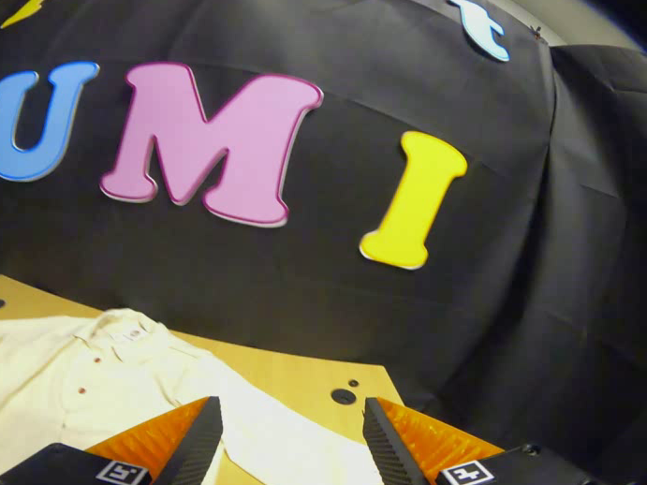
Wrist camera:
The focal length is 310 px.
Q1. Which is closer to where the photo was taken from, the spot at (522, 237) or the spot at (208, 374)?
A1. spot at (208, 374)

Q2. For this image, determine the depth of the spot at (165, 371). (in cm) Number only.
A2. 42.7

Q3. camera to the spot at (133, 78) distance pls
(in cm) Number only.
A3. 38.0

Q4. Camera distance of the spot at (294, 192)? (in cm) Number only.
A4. 50.8

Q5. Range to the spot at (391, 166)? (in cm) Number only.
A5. 52.5

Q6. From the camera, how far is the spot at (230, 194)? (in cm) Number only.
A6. 48.7

